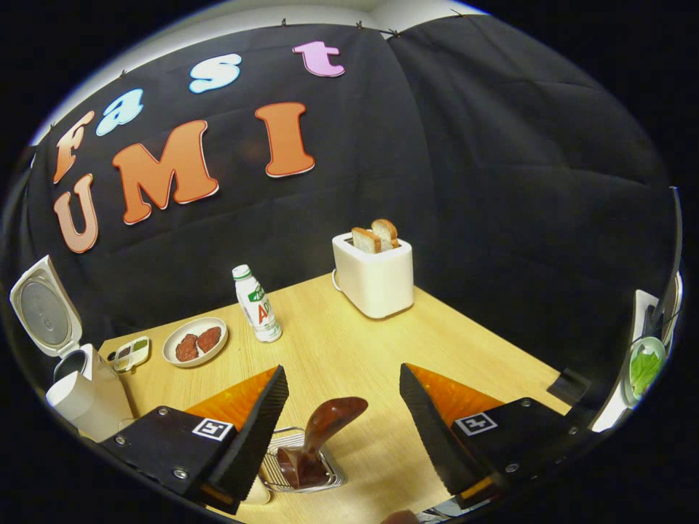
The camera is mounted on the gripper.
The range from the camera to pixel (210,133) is 53.3 cm.
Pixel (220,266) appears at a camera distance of 70.2 cm.
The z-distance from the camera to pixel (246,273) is 41.9 cm.
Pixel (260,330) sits 44.7 cm from the camera.
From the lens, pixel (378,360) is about 36.5 cm away.
